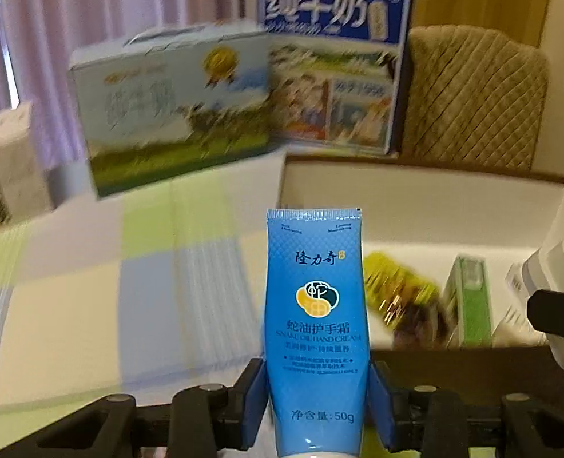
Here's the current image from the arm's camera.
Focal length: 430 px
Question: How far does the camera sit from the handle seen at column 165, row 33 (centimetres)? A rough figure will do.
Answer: Looks like 55 centimetres.

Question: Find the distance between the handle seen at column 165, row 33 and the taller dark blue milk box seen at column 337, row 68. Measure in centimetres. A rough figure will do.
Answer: I get 26 centimetres.

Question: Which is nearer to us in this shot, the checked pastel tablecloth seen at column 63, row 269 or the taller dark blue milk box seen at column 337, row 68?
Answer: Going with the checked pastel tablecloth.

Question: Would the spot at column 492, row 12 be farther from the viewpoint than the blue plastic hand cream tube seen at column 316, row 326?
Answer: yes

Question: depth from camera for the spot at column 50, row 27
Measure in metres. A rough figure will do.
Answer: The depth is 1.18 metres.

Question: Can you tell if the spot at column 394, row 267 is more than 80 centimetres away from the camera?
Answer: no

